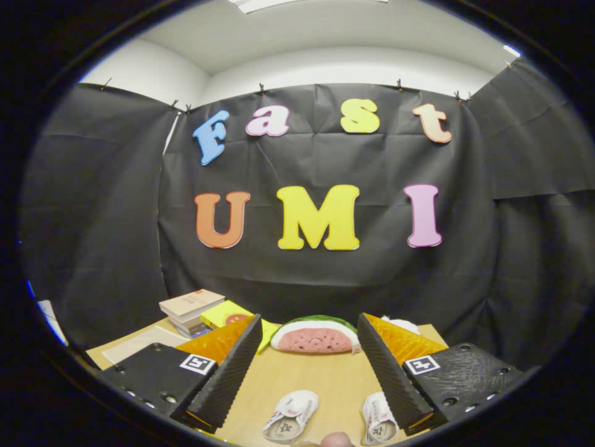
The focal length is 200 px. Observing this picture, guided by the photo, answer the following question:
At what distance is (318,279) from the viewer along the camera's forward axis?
0.803 m

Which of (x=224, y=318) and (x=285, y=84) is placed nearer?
(x=224, y=318)

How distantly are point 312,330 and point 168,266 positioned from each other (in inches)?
35.69

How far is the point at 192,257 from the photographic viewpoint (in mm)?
933

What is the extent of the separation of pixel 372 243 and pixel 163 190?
1162mm

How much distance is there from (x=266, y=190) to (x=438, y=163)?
2.659 feet

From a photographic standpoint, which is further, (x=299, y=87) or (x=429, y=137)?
(x=299, y=87)

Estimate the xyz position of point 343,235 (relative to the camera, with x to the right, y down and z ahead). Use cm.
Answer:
(18.7, 5.6, 79.8)

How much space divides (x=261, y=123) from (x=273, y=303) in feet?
3.320

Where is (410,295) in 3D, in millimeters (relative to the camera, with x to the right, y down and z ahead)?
(489, 363, 722)

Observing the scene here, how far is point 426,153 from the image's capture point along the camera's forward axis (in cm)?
72.7

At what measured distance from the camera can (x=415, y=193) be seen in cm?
73.7

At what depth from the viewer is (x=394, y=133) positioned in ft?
2.503

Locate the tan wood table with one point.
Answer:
[312, 379]

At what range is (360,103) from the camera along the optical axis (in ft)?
2.636

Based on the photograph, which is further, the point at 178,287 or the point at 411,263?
the point at 178,287

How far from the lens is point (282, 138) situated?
34.60 inches

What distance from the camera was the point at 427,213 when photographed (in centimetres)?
72.0
